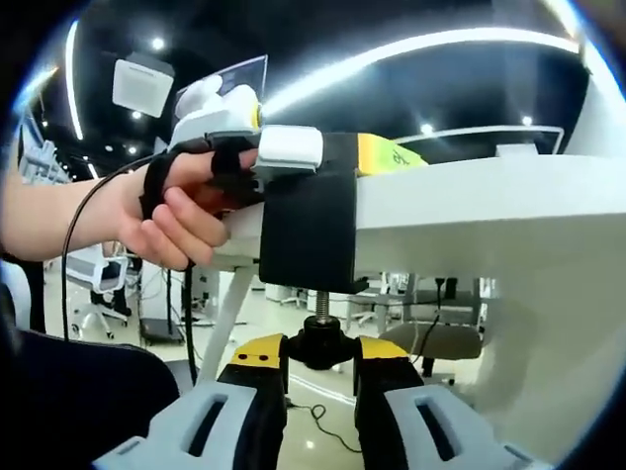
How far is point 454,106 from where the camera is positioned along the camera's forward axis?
1.971 metres

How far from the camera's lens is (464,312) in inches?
36.66

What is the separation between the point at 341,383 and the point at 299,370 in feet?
1.051

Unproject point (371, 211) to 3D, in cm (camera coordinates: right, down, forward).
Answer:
(2.4, -1.0, 8.2)

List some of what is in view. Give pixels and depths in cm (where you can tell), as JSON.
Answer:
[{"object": "black clamp fixture", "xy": [306, 222], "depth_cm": 9.4}, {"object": "floor cable", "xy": [317, 416]}, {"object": "white leg", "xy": [226, 315], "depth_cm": 59.0}, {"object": "white desk", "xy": [472, 211], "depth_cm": 5.7}, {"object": "black knob", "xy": [320, 346], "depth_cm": 9.8}]

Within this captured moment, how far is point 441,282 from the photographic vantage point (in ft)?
1.772

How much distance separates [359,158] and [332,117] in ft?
10.378

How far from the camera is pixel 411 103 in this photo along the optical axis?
219.2cm

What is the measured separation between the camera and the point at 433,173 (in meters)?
0.068

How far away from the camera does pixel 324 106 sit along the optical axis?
2.565 metres

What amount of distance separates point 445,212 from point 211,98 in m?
0.177

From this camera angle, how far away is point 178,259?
13.2cm

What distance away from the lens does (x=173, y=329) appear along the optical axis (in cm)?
133.7

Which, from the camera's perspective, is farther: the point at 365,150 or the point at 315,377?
the point at 315,377

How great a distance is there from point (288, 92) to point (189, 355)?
3.003 m

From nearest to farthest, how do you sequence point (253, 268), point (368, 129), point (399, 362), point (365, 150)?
point (399, 362), point (365, 150), point (253, 268), point (368, 129)

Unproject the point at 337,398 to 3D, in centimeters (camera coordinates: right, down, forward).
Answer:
(12.4, 90.1, 89.2)
